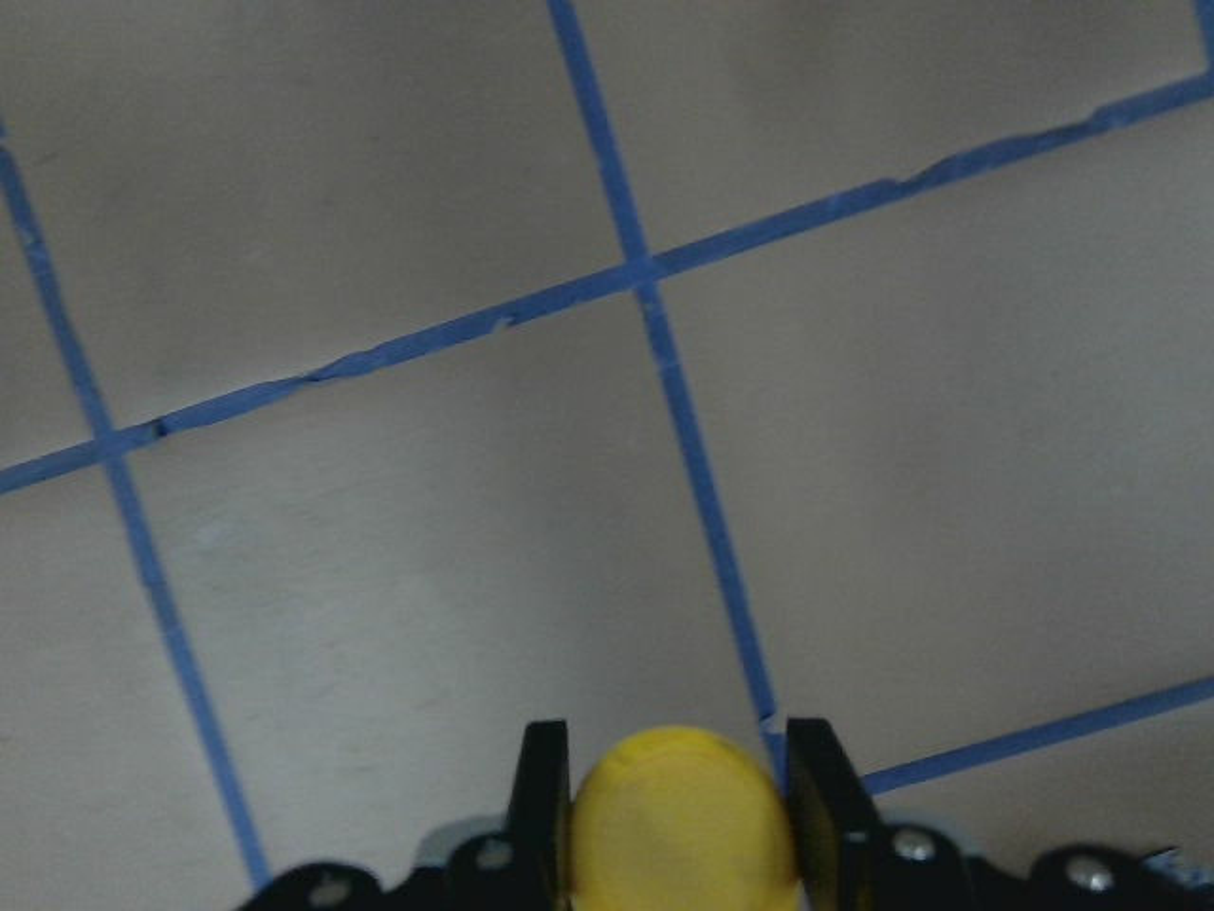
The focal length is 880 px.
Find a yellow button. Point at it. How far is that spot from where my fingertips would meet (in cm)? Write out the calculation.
Where the fingertips would meet: pixel (675, 773), depth: about 16.0 cm
Yellow button: pixel (680, 820), depth: about 14.2 cm
Ahead = object depth - fingertip depth = 14.2 - 16.0 = -1.8 cm
Right of the fingertips: about -0.1 cm
Down from the fingertips: about 0.1 cm
Total distance = sqrt(ahead^2 + right^2 + down^2) = sqrt((-1.8)^2 + (-0.1)^2 + 0.1^2) = 1.8 cm
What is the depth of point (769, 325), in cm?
36.2
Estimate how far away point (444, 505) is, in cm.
37.7
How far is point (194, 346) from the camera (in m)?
0.372
